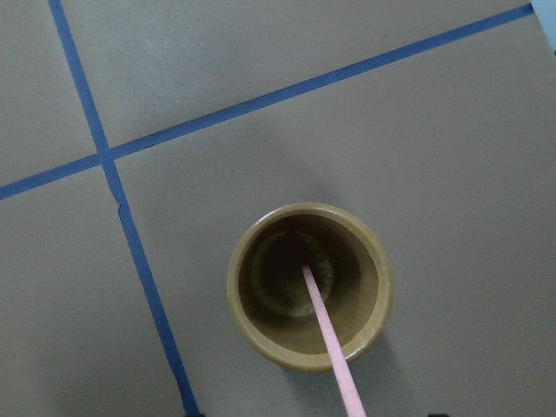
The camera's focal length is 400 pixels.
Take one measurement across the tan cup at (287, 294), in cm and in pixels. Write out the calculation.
Real size ~ 8.7 cm
Edge pixels: (234, 316), (386, 255)
Apparent size = sqrt((386 - 234)**2 + (316 - 255)**2) = 164 px
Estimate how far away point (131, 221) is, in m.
0.325
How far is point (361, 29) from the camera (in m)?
0.354
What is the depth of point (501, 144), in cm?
34.9
